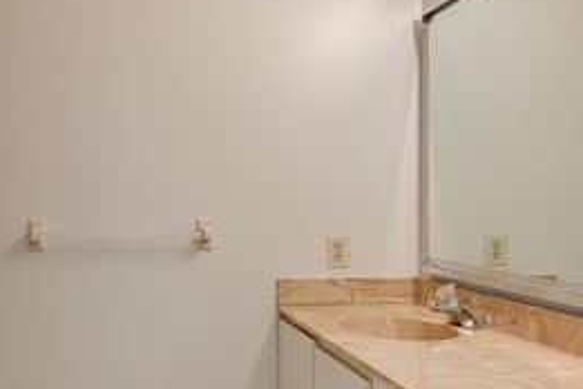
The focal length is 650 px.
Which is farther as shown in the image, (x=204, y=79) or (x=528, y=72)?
(x=204, y=79)

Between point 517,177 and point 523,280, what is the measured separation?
0.99ft

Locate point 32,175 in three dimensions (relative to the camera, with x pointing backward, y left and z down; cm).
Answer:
(-225, 95, -7)

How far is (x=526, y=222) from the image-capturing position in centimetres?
202

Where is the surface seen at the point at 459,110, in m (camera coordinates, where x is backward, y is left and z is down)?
(-2.40, -0.55, -0.28)

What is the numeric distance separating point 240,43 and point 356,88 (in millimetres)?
477

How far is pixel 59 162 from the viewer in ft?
7.46

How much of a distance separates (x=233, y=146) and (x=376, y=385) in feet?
3.86

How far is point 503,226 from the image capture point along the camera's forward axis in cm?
213

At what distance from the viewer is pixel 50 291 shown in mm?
2257

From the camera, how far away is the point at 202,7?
2.43 m

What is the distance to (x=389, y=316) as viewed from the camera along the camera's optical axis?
232 centimetres

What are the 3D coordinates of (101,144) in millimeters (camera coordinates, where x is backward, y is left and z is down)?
(-2315, 705, -185)

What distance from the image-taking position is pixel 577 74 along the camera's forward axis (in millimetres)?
1819

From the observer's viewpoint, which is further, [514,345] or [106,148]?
[106,148]

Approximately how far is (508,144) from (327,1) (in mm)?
898

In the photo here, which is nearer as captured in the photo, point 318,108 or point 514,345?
point 514,345

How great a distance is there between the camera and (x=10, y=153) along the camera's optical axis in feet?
7.32

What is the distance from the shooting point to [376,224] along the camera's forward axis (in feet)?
8.49

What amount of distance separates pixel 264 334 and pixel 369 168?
749 mm

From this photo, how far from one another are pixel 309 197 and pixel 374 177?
265mm
